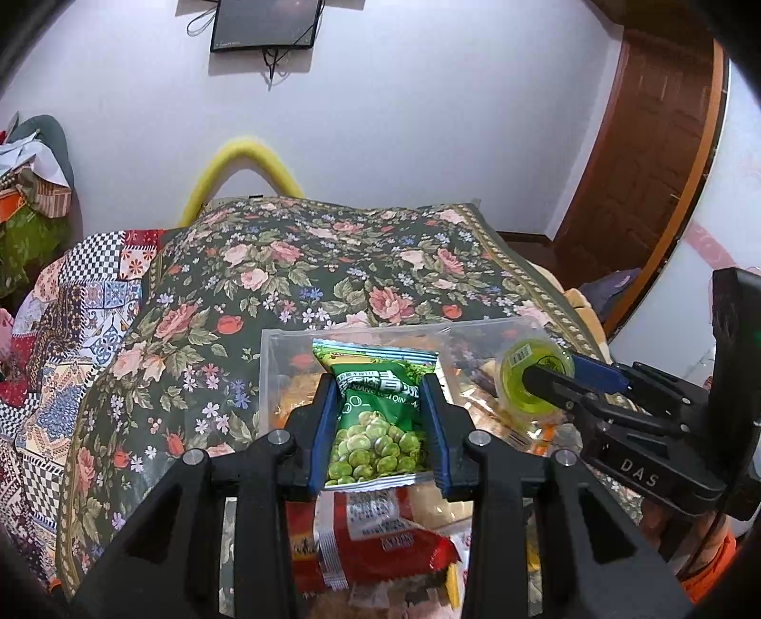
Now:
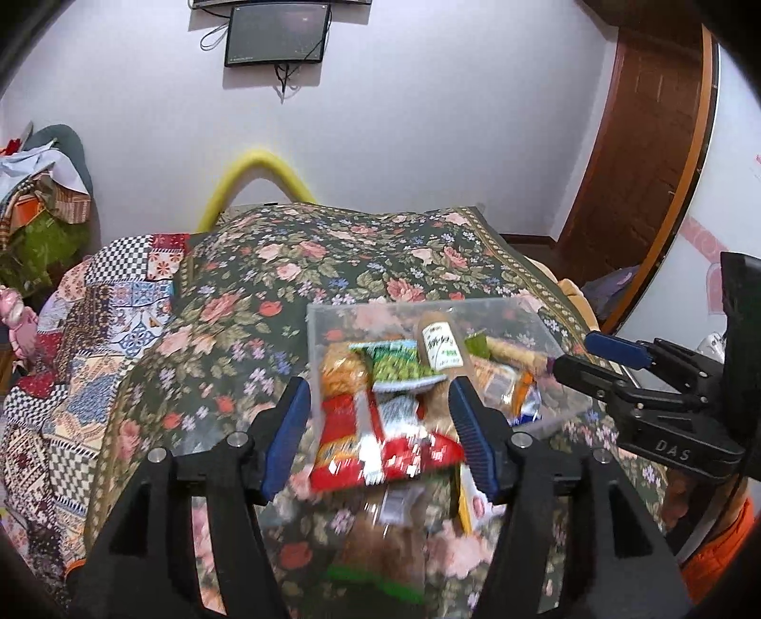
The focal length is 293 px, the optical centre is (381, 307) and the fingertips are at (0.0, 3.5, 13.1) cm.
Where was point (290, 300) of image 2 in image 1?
[253, 315]
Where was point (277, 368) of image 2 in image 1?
[234, 401]
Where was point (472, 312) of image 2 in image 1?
[469, 332]
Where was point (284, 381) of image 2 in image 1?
[242, 417]
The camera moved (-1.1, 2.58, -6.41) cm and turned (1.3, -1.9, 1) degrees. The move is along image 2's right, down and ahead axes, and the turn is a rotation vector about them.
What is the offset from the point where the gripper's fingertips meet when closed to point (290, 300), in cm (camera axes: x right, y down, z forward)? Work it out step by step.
Match in image 1: (253, 315)
Lens distortion: too large to triangulate
Depth by eye ≈ 35.5 cm
Right of the camera ≈ -11.4 cm
Down from the camera ≈ -0.9 cm
From the fingertips = (right, down, depth) − fingertips = (-11.4, -0.9, 35.5) − (0.0, 3.5, 13.1) = (-11.4, -4.4, 22.4) cm
If I closed now, would that point be between the fingertips? no
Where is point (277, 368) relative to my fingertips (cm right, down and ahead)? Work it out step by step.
Match in image 1: (234, 401)
Lens distortion: too large to triangulate
Depth by eye ≈ 29.0 cm
Right of the camera ≈ -11.0 cm
Down from the camera ≈ 6.4 cm
From the fingertips = (right, down, depth) − fingertips = (-11.0, 6.4, 29.0) − (0.0, 3.5, 13.1) = (-11.0, 2.9, 15.9) cm
If I closed now, would that point be between the fingertips? no
